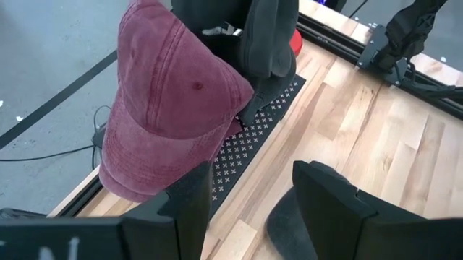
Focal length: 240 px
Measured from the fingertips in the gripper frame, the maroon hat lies 5 cm left, 2 cm up and 11 cm forward.
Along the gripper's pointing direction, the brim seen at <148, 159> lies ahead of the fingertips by 14 cm.
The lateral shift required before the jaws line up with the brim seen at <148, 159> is 11 cm left.
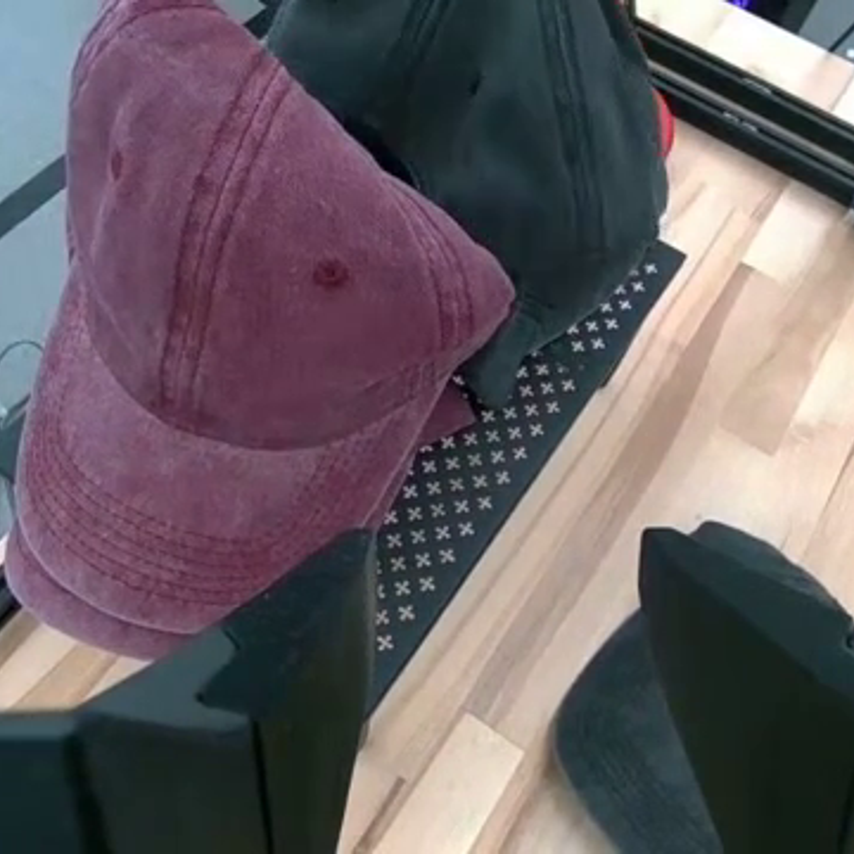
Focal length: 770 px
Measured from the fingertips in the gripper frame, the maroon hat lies 5 cm left, 2 cm up and 11 cm forward.
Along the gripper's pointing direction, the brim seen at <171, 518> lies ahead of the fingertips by 14 cm.
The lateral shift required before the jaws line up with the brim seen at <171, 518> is 10 cm left.
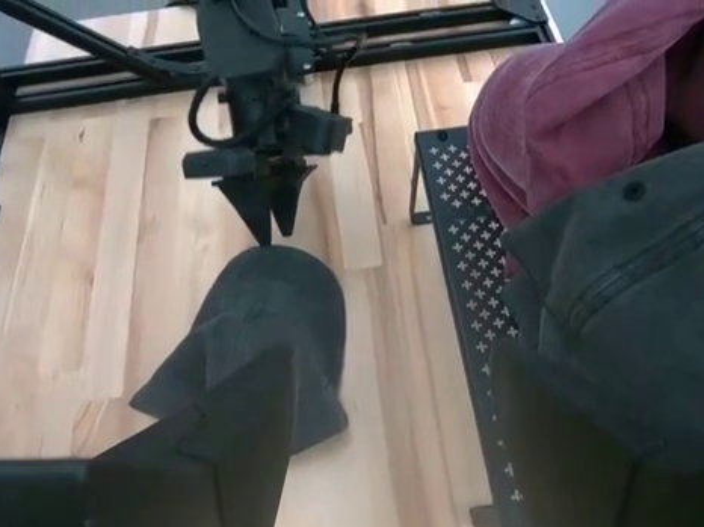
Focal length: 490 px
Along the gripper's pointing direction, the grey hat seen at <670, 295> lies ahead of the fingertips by 10 cm.
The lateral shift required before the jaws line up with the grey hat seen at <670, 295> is 13 cm right.
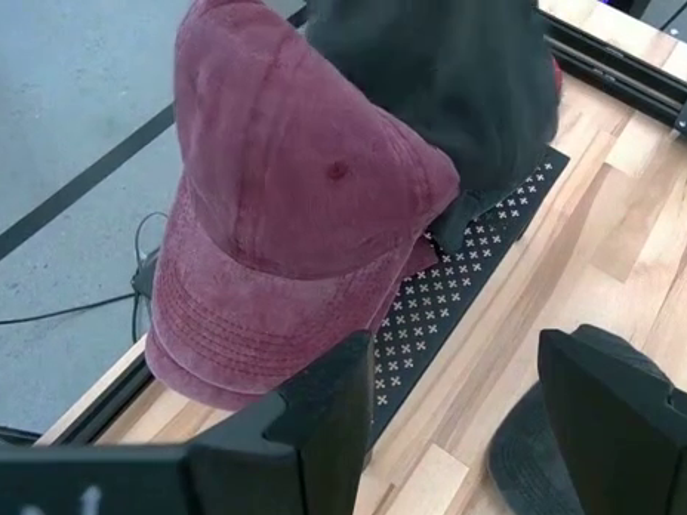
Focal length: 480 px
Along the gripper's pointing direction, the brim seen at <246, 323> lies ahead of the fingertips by 14 cm.
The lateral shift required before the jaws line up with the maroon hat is 5 cm left.
